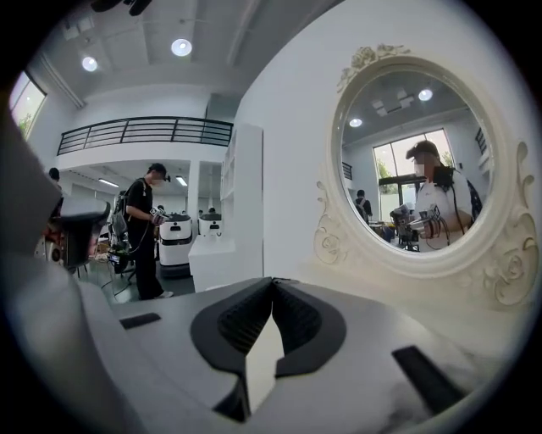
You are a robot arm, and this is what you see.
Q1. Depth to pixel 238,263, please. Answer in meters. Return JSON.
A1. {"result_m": 0.995}

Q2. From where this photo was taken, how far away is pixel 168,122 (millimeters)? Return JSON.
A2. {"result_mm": 2283}

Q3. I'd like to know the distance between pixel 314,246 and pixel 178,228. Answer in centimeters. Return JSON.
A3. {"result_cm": 210.8}

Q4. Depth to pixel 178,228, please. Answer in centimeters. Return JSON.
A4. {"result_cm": 177.3}

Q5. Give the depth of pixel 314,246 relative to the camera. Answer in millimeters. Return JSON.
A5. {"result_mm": 476}

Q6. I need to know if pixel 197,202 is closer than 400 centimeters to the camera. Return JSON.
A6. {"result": true}

